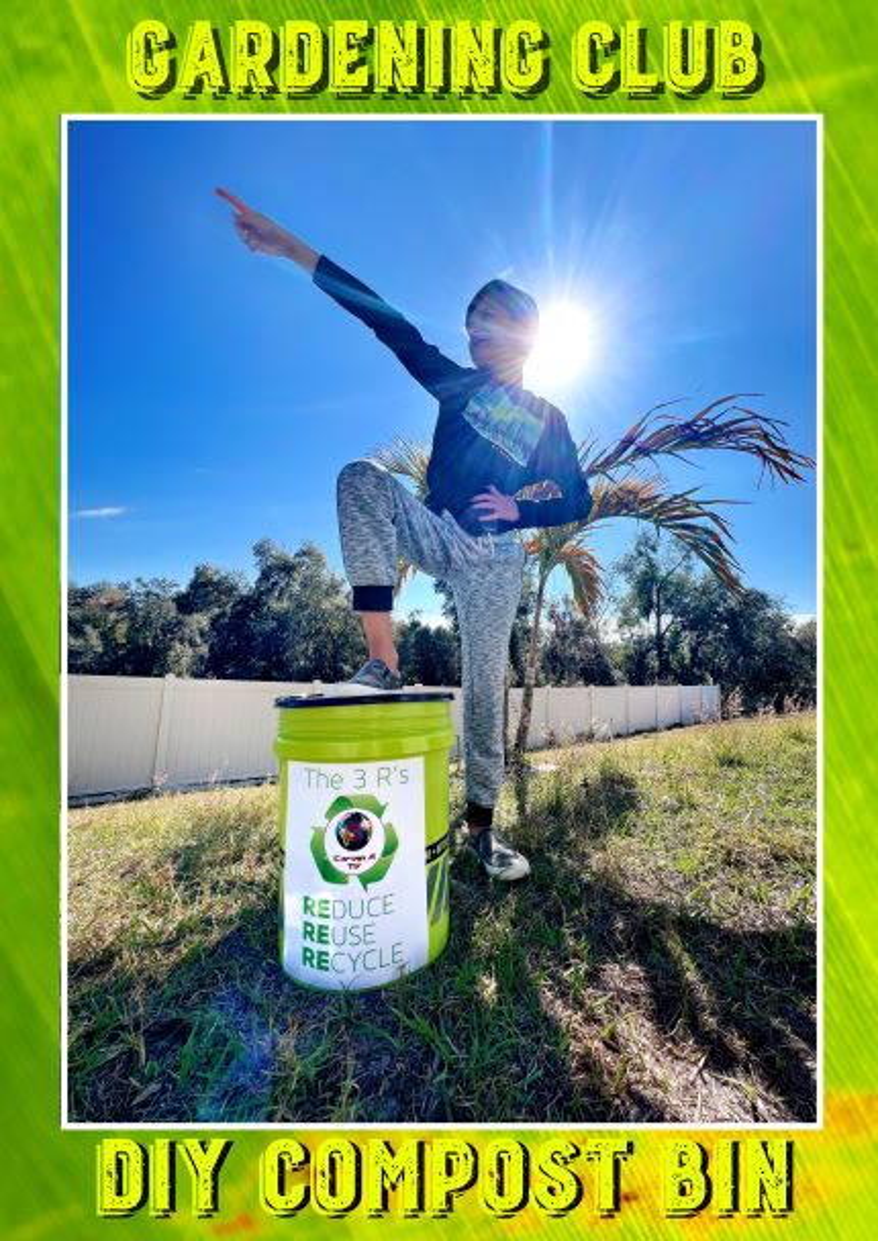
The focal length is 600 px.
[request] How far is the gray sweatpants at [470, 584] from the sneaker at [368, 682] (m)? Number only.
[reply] 0.369
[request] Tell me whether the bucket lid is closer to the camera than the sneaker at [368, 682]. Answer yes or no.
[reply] yes
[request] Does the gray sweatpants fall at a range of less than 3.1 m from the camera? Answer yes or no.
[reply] yes
